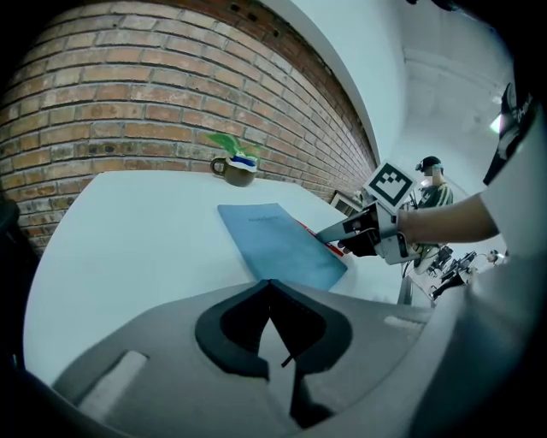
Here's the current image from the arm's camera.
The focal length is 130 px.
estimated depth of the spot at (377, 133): 97.0 centimeters
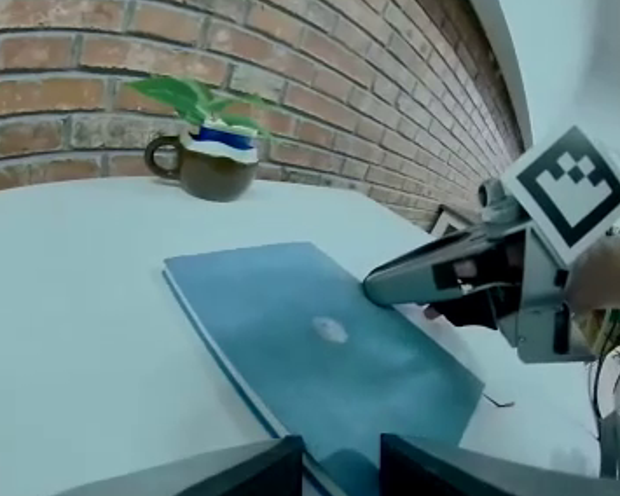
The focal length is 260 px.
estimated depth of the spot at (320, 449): 9.6 centimeters
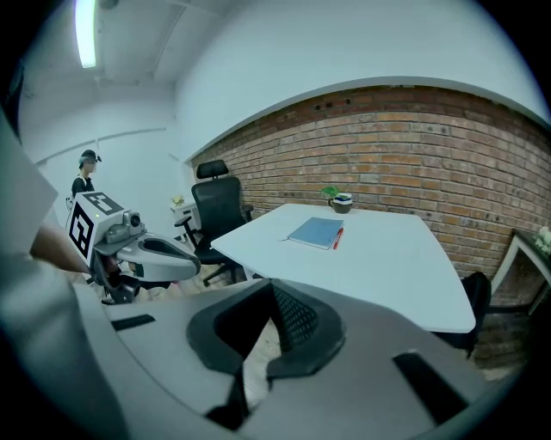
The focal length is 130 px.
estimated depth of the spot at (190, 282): 122.1 centimeters
